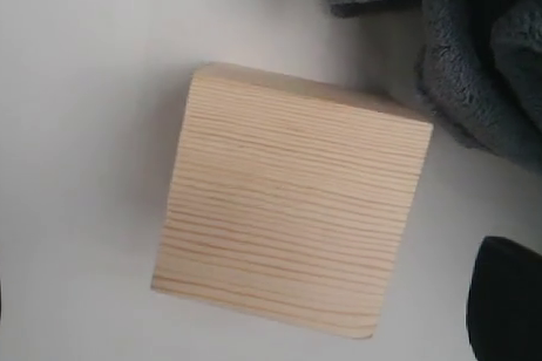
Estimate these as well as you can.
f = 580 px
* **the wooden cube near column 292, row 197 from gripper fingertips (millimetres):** 73
